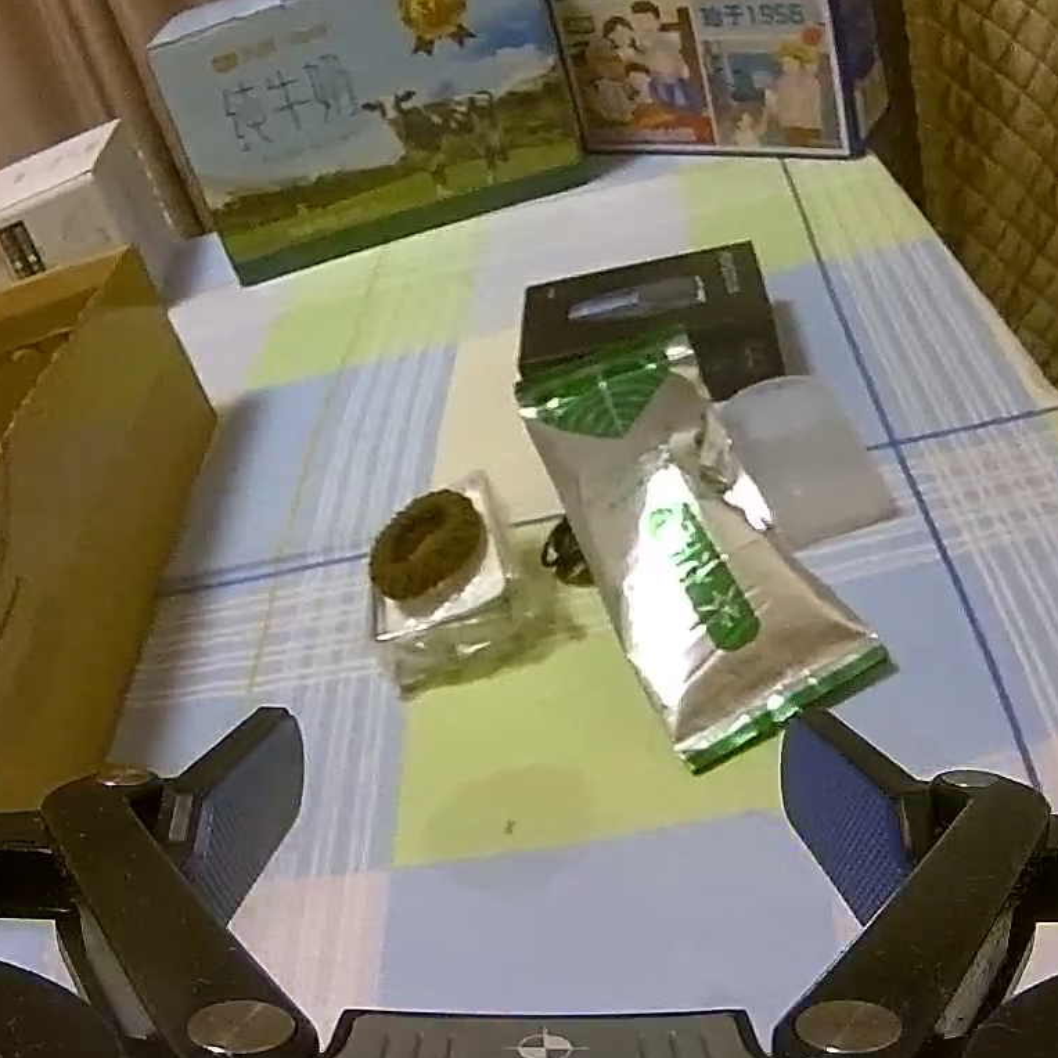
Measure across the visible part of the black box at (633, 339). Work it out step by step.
Actual span ≈ 12.4 cm
Endpoints: (518, 363), (772, 311)
Span in pixels = √((772 − 518)² + (363 − 311)²) = 259 px
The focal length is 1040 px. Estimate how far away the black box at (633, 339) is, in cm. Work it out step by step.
Distance = focal length × actual span ÷ span in pixels = 1040 × 12.4 ÷ 259 = 49.8 cm
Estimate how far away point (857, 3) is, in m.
0.63
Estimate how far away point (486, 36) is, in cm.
66.3
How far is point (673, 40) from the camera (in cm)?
68.0
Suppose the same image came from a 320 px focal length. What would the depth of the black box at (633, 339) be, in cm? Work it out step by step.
Distance = focal length × actual span ÷ span in pixels = 320 × 12.4 ÷ 259 = 15.3 cm
